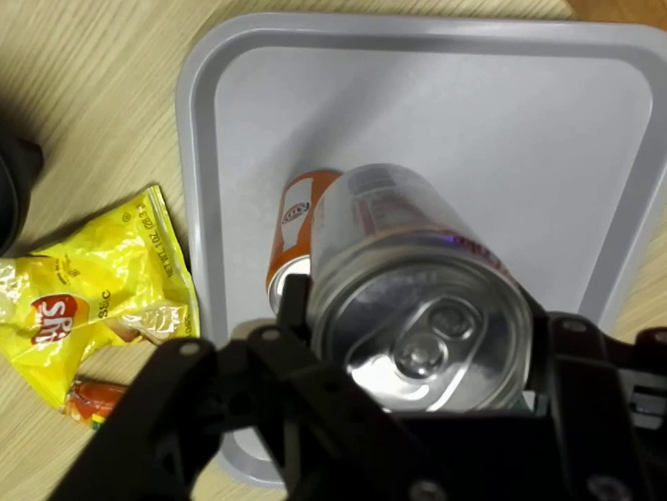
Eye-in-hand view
**Question:** So is point <28, 353> further from the camera than 200 mm, would you say?
**Answer:** Yes

**Question:** Does the grey tray near <444, 97> lie beyond 400 mm of the camera?
**Answer:** No

**Question:** Point <258, 236> — depth (mm)? Leave out the unit.
**Answer:** 359

**Question:** Which is nearer to the camera, would you say: point <432, 36> or point <269, 216>?
**Answer:** point <432, 36>

**Question:** distance camera point <165, 274>
Give it in mm. Leave out the unit.
**Answer:** 342

